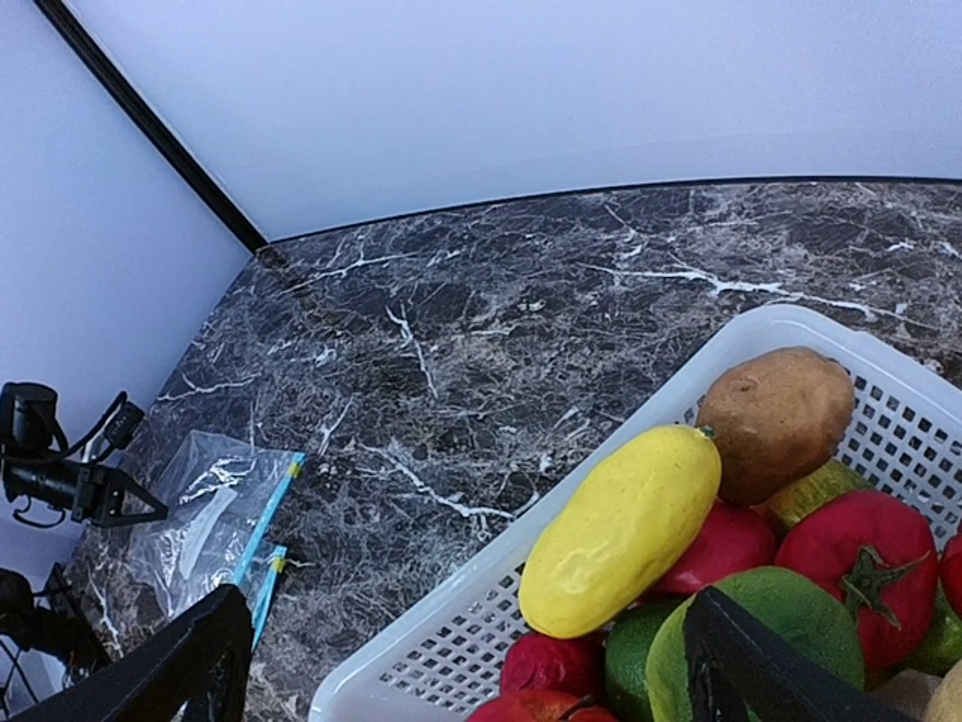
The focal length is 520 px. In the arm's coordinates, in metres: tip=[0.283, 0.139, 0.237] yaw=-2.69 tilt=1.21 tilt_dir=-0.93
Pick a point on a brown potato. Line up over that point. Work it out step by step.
Brown potato: at (779, 409)
Going straight down, the gripper lands at: (607, 674)
Gap right in the image ≈ 0.098 m
Gap up in the image ≈ 0.095 m
Image right, in the arm's axes = (cos(yaw), sin(yaw)) = (cos(-2.69), sin(-2.69)) = (-0.900, -0.436)
Image up, in the arm's axes = (-sin(yaw), cos(yaw)) = (0.436, -0.900)
Move = gap right · image right + gap up · image up = 0.098 · (-0.900, -0.436) + 0.095 · (0.436, -0.900) = (-0.047, -0.128) m
New position = tip + move = (0.283, 0.139) + (-0.047, -0.128) = (0.236, 0.011) m
Length of the move = √((-0.047)² + (-0.128)²) = 0.136 m
Already lined up (within 0.02 m)? 0.136 ≥ 0.02, so no
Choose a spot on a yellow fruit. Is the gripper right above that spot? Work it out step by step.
Yellow fruit: at (633, 518)
Going straight down, the gripper lands at: (607, 674)
Gap right in the image ≈ 0.025 m
Gap up in the image ≈ 0.054 m
Image right, in the arm's axes = (cos(yaw), sin(yaw)) = (cos(-2.69), sin(-2.69)) = (-0.900, -0.436)
Image up, in the arm's axes = (-sin(yaw), cos(yaw)) = (0.436, -0.900)
Move = gap right · image right + gap up · image up = 0.025 · (-0.900, -0.436) + 0.054 · (0.436, -0.900) = (0.001, -0.059) m
New position = tip + move = (0.283, 0.139) + (0.001, -0.059) = (0.284, 0.080) m
Length of the move = √(0.001² + (-0.059)²) = 0.059 m
Lined up (within 0.02 m)? 0.059 ≥ 0.02, so no
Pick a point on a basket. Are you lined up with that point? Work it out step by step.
Basket: at (429, 668)
Going straight down, the gripper lands at: (607, 674)
Gap right in the image ≈ -0.099 m
Gap up in the image ≈ 0.014 m
Image right, in the arm's axes = (cos(yaw), sin(yaw)) = (cos(-2.69), sin(-2.69)) = (-0.900, -0.436)
Image up, in the arm's axes = (-sin(yaw), cos(yaw)) = (0.436, -0.900)
Move = gap right · image right + gap up · image up = -0.099 · (-0.900, -0.436) + 0.014 · (0.436, -0.900) = (0.095, 0.031) m
New position = tip + move = (0.283, 0.139) + (0.095, 0.031) = (0.378, 0.170) m
Length of the move = √(0.095² + 0.031²) = 0.100 m
Lined up (within 0.02 m)? 0.100 ≥ 0.02, so no
